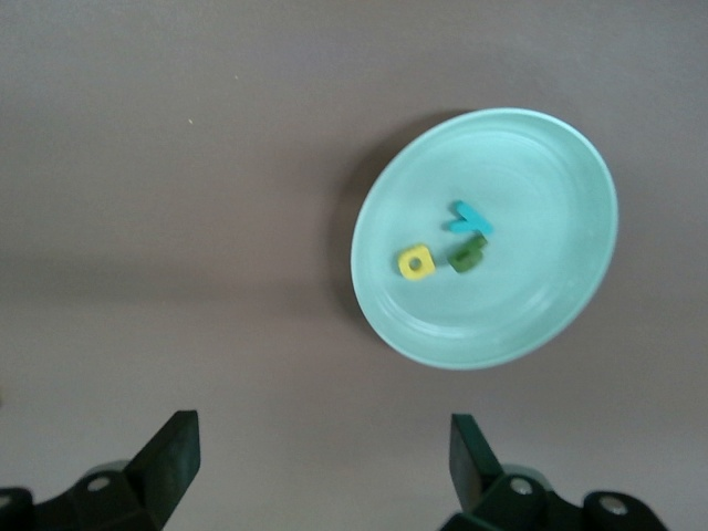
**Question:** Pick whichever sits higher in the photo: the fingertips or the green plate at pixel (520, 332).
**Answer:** the green plate at pixel (520, 332)

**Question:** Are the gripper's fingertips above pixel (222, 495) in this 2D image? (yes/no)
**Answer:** yes

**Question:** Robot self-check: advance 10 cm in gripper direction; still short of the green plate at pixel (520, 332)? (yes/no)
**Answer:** yes

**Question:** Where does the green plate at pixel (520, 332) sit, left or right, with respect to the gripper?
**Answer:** right

